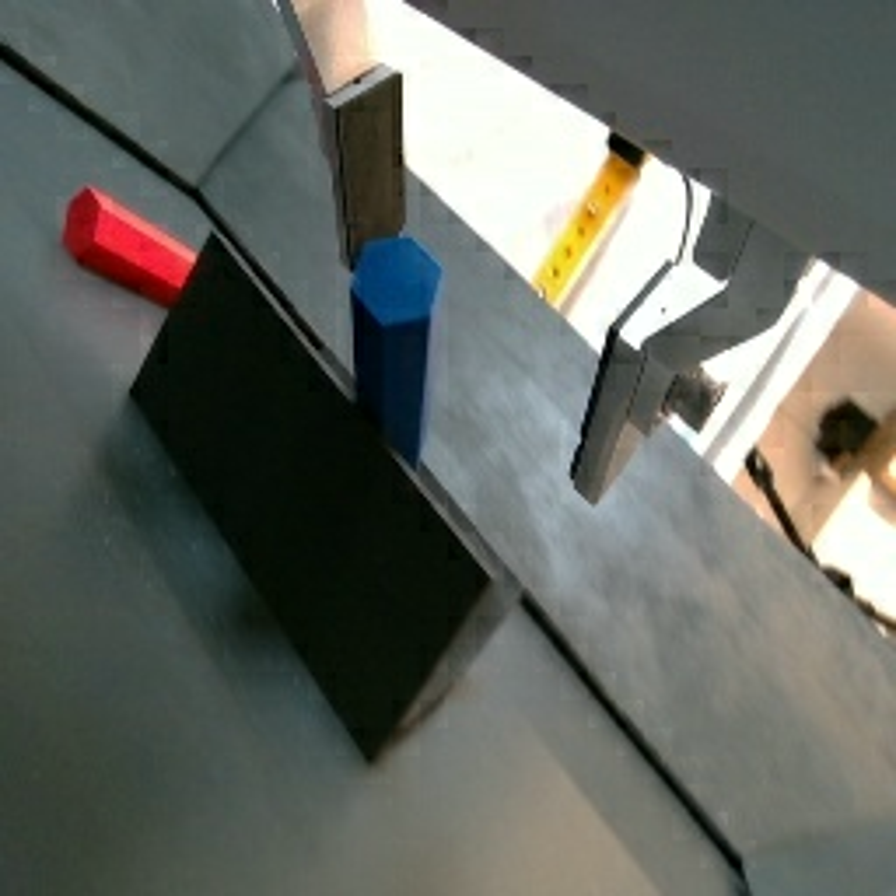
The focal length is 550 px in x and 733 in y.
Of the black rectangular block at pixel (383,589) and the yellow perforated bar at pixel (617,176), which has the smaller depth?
Closer: the black rectangular block

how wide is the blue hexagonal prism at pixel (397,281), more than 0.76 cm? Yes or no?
Yes.

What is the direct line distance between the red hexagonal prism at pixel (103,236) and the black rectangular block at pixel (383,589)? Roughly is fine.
It comes to 17 cm.

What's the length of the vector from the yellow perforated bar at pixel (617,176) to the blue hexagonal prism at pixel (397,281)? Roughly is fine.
Approximately 48 cm.

